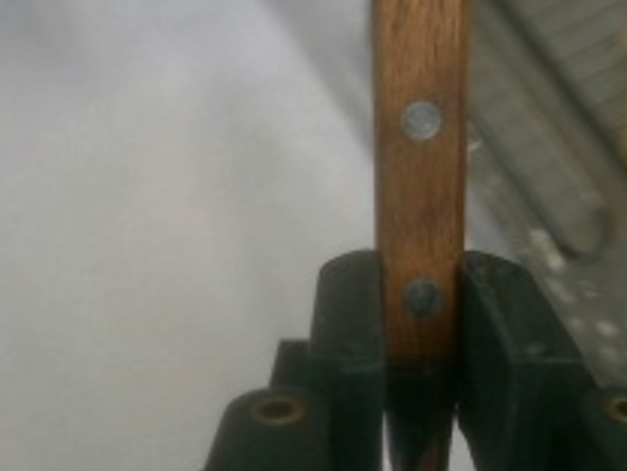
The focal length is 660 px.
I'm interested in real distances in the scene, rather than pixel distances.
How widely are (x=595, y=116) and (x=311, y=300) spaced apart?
11.2 centimetres

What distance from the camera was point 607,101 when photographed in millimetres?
214

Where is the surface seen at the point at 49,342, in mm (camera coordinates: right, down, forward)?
(-79, 32, 202)

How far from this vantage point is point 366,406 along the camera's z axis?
0.231 ft

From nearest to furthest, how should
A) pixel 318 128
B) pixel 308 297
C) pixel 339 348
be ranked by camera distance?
pixel 339 348 → pixel 308 297 → pixel 318 128

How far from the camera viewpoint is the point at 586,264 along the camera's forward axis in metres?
0.20

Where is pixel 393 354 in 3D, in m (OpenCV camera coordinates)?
(0.011, 0.016, 0.088)

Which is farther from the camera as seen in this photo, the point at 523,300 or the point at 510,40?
the point at 510,40

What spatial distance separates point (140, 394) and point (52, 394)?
1.02 inches

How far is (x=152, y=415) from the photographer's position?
192 mm

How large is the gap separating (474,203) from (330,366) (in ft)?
0.48

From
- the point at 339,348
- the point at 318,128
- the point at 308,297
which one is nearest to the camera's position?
the point at 339,348

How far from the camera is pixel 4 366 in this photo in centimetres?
20.0

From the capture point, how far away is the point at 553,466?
0.07m

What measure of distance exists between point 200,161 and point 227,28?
53 mm

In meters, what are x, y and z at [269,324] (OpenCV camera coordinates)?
(-0.013, 0.027, 0.199)

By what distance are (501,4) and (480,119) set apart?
0.156ft

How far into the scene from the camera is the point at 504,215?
0.20 metres

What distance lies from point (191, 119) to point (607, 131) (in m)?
0.14

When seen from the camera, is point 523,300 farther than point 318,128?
No

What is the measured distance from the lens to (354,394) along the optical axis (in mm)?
70

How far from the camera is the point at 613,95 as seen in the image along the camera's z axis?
21.4 cm

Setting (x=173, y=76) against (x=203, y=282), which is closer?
(x=203, y=282)
